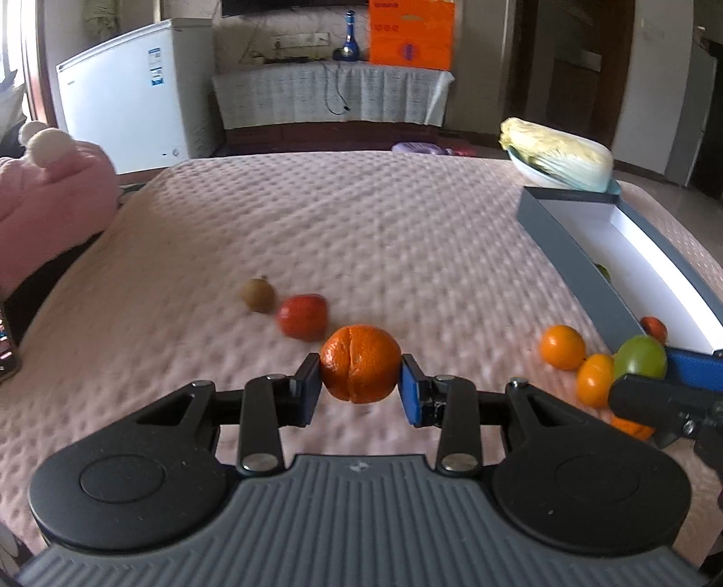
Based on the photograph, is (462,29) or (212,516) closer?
(212,516)

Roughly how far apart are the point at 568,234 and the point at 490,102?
2.024 m

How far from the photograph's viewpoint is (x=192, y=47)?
1.269m

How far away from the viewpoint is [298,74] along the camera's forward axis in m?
1.428

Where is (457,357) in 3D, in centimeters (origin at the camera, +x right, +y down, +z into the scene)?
(6.7, 5.1, 22.1)

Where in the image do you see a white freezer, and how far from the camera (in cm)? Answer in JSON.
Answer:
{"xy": [131, 94], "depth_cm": 119.8}

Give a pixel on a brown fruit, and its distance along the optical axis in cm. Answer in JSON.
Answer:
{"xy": [257, 294], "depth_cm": 24.0}

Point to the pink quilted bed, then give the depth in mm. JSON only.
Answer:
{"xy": [315, 226], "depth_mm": 341}

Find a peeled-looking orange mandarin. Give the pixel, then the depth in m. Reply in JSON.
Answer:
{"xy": [360, 362], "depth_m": 0.135}

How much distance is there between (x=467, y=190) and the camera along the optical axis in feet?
1.366

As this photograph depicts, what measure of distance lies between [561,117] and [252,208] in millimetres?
3424

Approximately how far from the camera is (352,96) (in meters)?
1.509

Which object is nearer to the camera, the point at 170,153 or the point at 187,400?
the point at 187,400

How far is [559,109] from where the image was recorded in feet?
8.455

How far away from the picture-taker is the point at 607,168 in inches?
15.29

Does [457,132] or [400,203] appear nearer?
[400,203]

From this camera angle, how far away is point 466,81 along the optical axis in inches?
68.76

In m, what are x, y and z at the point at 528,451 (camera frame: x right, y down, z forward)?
(0.036, 0.036, 0.059)

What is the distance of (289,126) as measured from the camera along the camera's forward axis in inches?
63.74

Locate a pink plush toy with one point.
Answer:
[49,189]

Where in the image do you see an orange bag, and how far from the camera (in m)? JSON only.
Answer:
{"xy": [410, 34], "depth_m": 1.285}

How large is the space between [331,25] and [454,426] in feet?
7.082

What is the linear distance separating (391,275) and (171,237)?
0.779 feet
